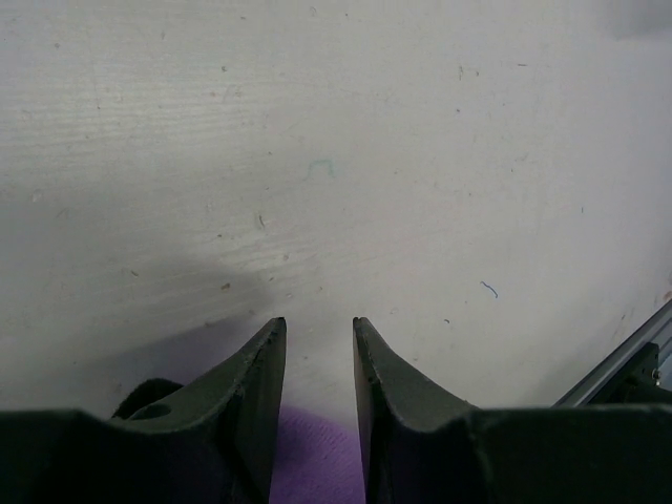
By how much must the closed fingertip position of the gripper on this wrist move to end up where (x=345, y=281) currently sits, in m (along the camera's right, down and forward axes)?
(0.010, -0.012, 0.046)

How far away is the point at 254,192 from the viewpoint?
16.1 centimetres

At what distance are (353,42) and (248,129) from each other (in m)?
0.066

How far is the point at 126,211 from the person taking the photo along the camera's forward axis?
134 mm

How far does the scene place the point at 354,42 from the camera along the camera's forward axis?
18.0 centimetres

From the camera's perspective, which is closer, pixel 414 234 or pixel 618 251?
pixel 414 234

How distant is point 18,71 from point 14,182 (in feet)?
0.101

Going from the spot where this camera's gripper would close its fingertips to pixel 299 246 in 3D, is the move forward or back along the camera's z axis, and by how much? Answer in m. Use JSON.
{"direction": "forward", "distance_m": 0.028}

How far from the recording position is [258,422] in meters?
0.092

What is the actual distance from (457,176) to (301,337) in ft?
0.418

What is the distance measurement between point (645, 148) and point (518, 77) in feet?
0.791

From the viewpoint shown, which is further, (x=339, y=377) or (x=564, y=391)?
(x=564, y=391)

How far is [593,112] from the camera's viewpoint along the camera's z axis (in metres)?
0.327

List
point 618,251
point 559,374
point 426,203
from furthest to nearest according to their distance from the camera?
point 618,251
point 559,374
point 426,203

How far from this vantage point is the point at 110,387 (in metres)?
0.138

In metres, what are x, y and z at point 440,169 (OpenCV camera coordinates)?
(0.053, -0.047, 0.224)

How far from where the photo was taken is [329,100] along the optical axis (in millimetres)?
176

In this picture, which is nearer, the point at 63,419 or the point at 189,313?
the point at 63,419

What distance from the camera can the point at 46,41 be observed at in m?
0.116

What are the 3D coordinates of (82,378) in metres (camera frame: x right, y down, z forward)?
(-0.085, 0.040, 0.133)

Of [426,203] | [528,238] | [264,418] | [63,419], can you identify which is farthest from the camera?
[528,238]

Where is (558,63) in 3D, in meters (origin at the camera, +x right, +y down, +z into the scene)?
(0.151, -0.135, 0.284)

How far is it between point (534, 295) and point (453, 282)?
102 mm

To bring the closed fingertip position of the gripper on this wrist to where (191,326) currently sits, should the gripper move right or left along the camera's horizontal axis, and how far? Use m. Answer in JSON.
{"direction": "left", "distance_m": 0.048}

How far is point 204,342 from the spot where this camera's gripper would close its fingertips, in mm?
46

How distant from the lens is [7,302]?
0.388ft

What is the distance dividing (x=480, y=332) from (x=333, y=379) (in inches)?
4.69
